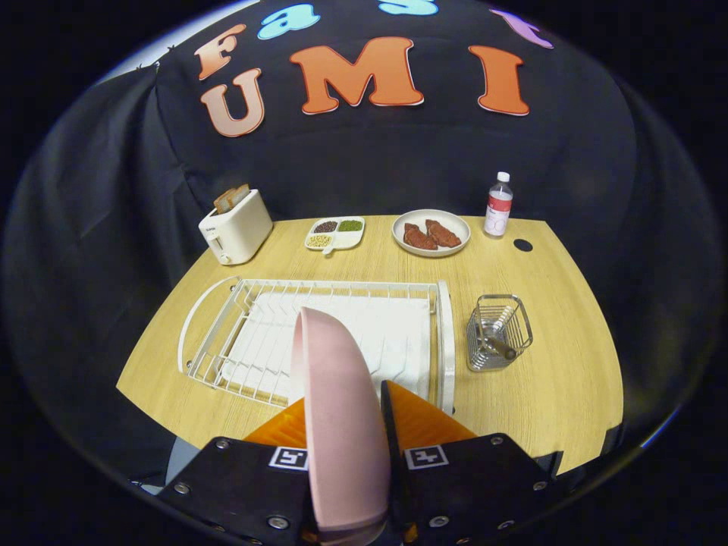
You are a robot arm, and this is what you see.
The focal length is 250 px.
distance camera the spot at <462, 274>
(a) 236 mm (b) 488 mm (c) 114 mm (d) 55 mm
(b)

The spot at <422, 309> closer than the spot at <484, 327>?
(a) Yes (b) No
(b)

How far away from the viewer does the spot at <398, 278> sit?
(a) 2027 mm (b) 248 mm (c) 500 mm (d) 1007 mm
(c)

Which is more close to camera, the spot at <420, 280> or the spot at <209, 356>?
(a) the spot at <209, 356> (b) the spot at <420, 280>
(a)

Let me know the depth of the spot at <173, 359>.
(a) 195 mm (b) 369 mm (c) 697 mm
(b)

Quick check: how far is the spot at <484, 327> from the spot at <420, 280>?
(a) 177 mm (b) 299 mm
(a)

